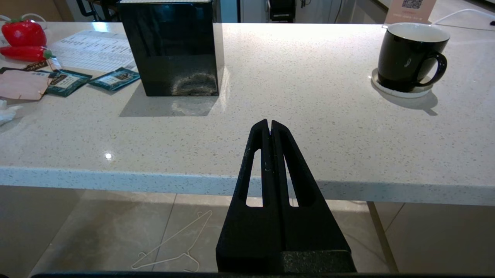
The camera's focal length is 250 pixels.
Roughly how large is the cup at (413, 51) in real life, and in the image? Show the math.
Real span ≈ 12.1 cm
Edges: (409, 91), (417, 23)
Apparent span = √((417 − 409)² + (91 − 23)²) = 68 px
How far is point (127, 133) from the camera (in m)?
0.39
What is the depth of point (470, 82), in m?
0.47
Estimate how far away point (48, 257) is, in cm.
115.2
